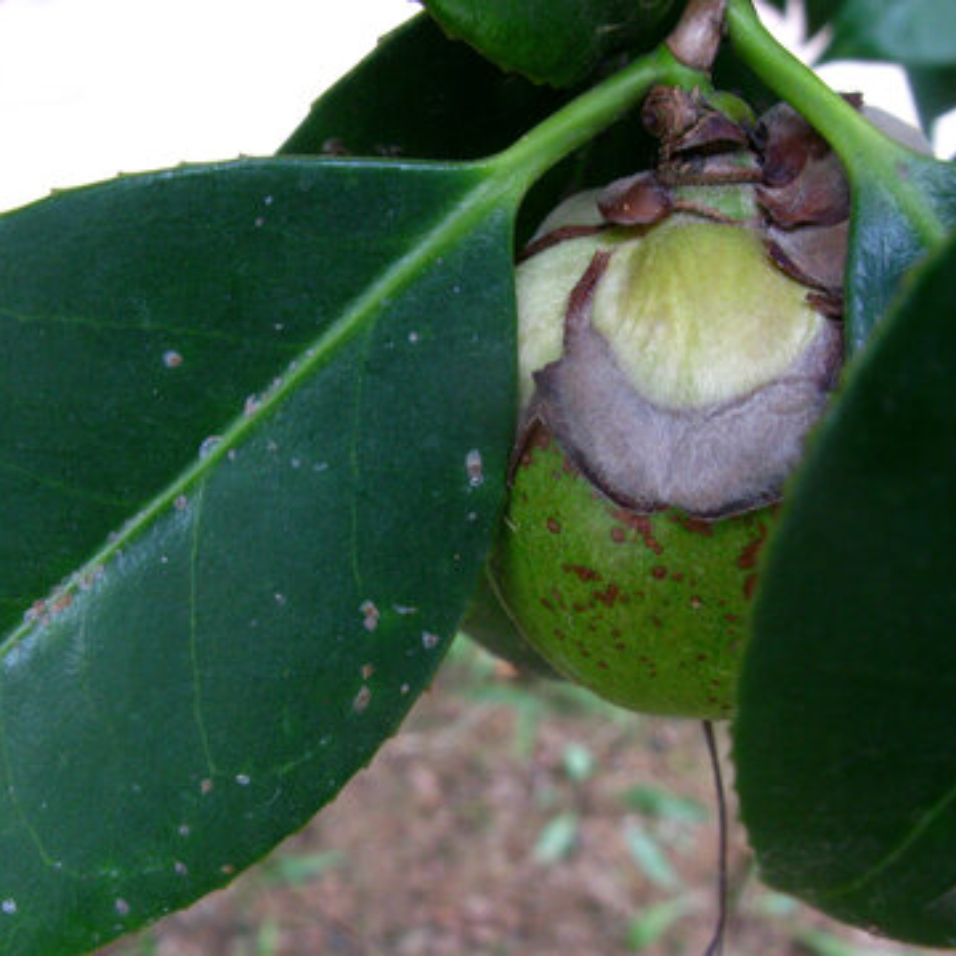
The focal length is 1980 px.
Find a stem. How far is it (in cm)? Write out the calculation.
Location: (590, 118)
Endpoints: (500, 171), (678, 62)
Apparent size = sqrt((678 - 500)^2 + (171 - 62)^2) = 209 px
True size ≈ 1.5 cm
Depth = focal length * true size / apparent size = 1980 * 1.5 / 209 = 14.2 cm
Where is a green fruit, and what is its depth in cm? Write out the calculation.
Location: (670, 404)
Endpoints: (606, 697), (734, 123)
Apparent size = sqrt((734 - 606)^2 + (697 - 123)^2) = 588 px
True size ≈ 4.0 cm
Depth = focal length * true size / apparent size = 1980 * 4.0 / 588 = 13.5 cm
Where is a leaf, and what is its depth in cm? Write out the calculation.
Location: (436, 123)
Endpoints: (367, 59), (553, 203)
Apparent size = sqrt((553 - 367)^2 + (203 - 59)^2) = 235 px
True size ≈ 1.8 cm
Depth = focal length * true size / apparent size = 1980 * 1.8 / 235 = 15.2 cm
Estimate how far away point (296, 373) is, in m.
0.134
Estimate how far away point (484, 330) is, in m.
0.134
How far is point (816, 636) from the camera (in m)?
0.107
